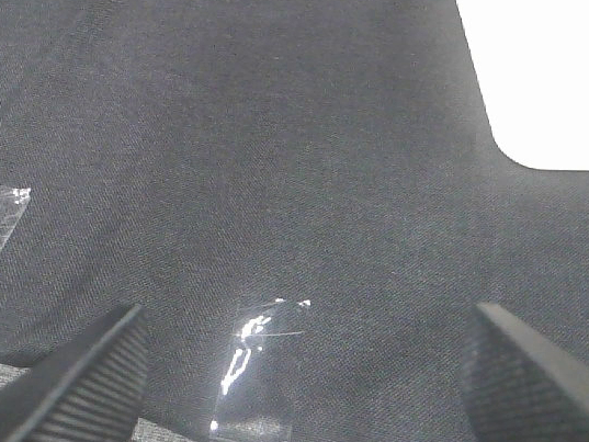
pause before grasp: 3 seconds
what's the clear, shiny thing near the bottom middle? it looks like a piece of clear tape or plastic film stuck on the dark cloth.
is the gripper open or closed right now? it's open
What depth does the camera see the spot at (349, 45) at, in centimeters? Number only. 49.8
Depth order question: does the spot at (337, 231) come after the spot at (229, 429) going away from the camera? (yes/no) Yes.
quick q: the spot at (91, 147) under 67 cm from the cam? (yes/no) Yes.
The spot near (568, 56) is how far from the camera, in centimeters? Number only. 49.1
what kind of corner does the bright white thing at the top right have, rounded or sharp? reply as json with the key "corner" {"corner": "rounded"}
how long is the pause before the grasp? 3 seconds
